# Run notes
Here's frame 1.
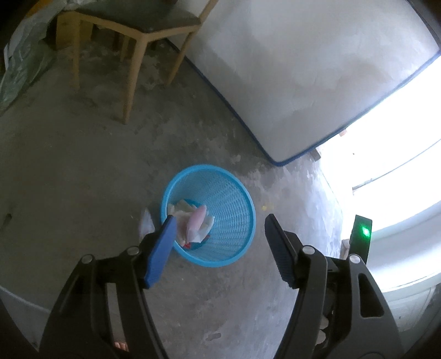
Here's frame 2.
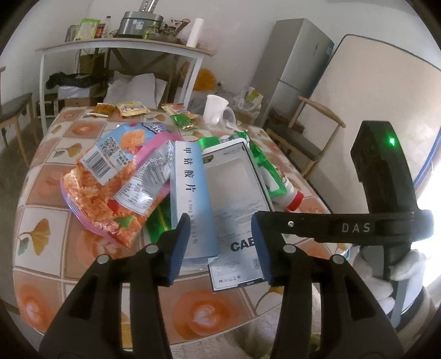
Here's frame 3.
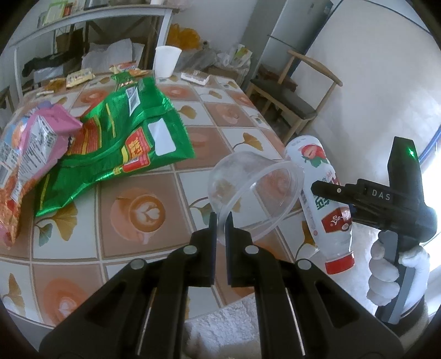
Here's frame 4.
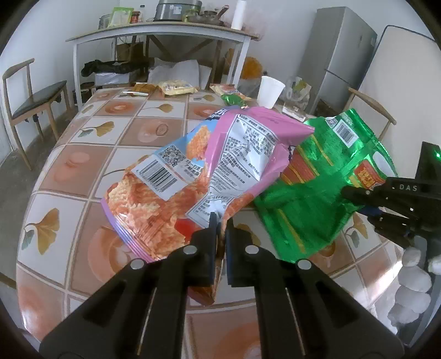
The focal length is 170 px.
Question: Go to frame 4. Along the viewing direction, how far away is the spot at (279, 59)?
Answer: roughly 1702 mm

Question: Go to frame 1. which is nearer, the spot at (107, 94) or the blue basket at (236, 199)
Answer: the blue basket at (236, 199)

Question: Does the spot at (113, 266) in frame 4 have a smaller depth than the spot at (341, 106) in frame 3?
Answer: yes

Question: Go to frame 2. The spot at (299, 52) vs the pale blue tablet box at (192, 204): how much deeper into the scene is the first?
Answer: roughly 1226 mm

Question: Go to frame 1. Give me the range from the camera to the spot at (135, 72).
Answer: roughly 388 mm

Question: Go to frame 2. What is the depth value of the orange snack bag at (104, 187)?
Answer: roughly 168 mm

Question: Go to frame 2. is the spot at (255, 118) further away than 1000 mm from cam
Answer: yes

